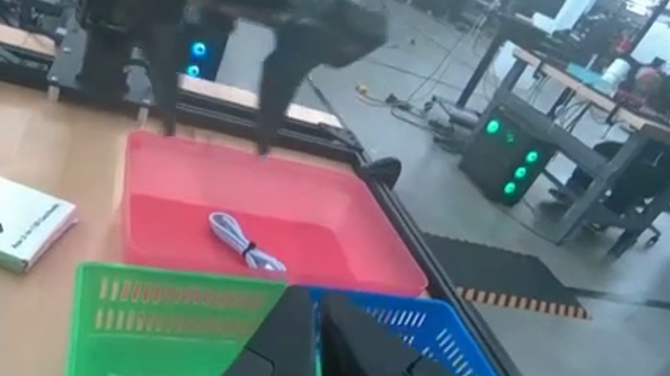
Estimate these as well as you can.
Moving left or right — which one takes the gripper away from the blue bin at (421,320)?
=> Left
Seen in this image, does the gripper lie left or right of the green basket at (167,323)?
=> Right
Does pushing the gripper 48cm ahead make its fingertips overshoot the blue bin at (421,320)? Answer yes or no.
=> Yes
